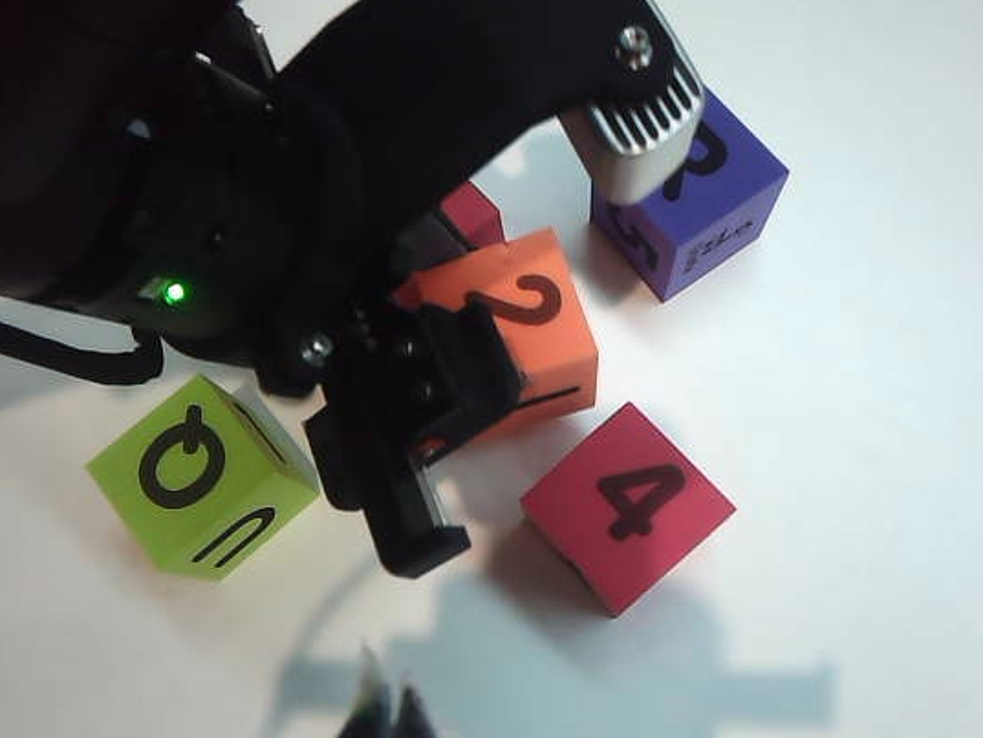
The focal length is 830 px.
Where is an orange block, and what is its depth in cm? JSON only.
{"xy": [518, 277], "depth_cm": 28.3}
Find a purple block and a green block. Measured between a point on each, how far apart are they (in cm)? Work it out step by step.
Purple block: pixel (709, 211), depth ≈ 29.9 cm
Green block: pixel (205, 477), depth ≈ 29.1 cm
Gap in the image plane ≈ 20.2 cm
Depth gap = 29.9 - 29.1 = 0.8 cm
Straight-line distance = sqrt(gap in the image plane^2 + depth gap^2) = sqrt(20.2^2 + 0.8^2) = 20.2 cm
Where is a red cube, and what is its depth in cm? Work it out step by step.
Position in the image: (625, 506)
Opposite edges: (567, 558), (683, 454)
Apparent span = sqrt((683 - 567)^2 + (558 - 454)^2) = 156 px
True span ≈ 5.2 cm
Depth = focal length * true span / apparent span = 830 * 5.2 / 156 = 27.7 cm
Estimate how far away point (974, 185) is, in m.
0.344
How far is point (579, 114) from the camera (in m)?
0.166
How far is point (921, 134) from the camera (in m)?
0.353
